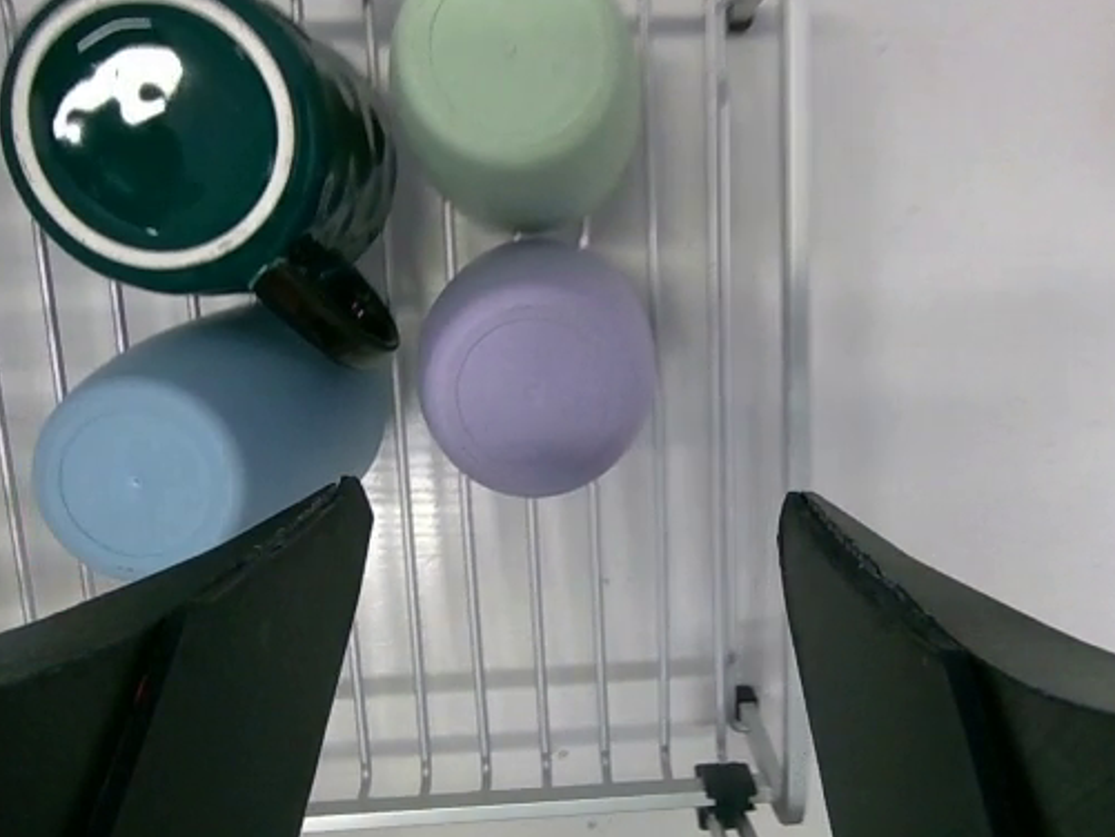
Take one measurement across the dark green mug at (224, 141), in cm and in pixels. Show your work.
Physical span ≈ 7.6 cm
Opposite edges: (170, 291), (274, 7)
Span in pixels = sqrt((274 - 170)^2 + (291 - 7)^2) = 302 px
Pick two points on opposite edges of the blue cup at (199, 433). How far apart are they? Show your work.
Physical span ≈ 9.0 cm
Opposite edges: (40, 511), (338, 366)
Span in pixels = sqrt((338 - 40)^2 + (511 - 366)^2) = 331 px
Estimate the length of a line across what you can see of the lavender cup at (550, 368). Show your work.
Physical span ≈ 5.7 cm
Opposite edges: (419, 368), (653, 368)
Span in pixels = 653 - 419 = 234 px
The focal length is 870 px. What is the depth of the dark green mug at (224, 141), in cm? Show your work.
Distance from the camera = focal length * physical span / span in pixels = 870 * 7.6 / 302 = 21.9 cm
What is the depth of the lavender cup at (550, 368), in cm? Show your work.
Distance from the camera = focal length * physical span / span in pixels = 870 * 5.7 / 234 = 21.2 cm
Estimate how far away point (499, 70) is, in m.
0.20
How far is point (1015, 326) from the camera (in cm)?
37.7
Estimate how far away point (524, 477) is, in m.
0.21
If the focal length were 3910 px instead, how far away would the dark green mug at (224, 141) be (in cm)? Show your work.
Distance from the camera = focal length * physical span / span in pixels = 3910 * 7.6 / 302 = 98.4 cm
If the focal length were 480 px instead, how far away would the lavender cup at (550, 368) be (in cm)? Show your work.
Distance from the camera = focal length * physical span / span in pixels = 480 * 5.7 / 234 = 11.7 cm
